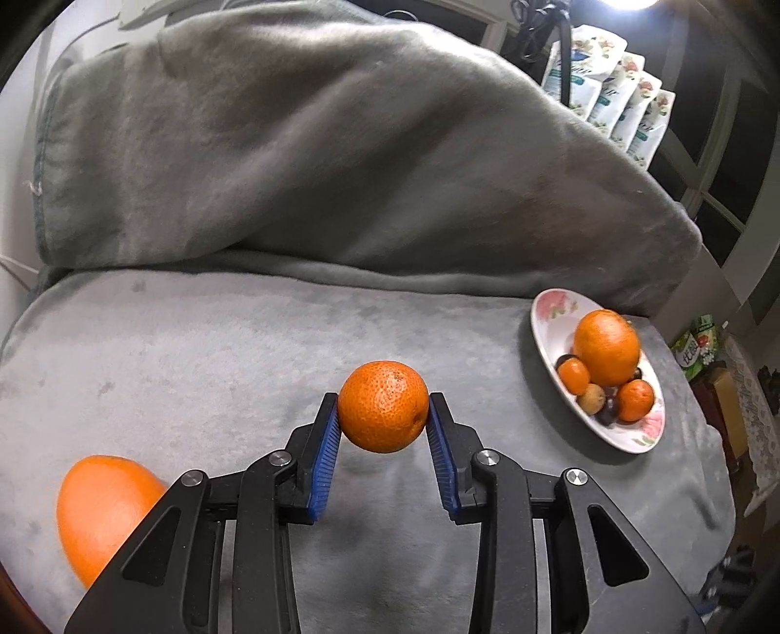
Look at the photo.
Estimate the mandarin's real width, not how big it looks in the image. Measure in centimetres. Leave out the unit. 3.3
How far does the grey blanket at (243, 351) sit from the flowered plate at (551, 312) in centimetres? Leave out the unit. 25.6
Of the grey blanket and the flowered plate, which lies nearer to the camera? grey blanket
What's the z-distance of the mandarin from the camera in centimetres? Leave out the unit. 9.8
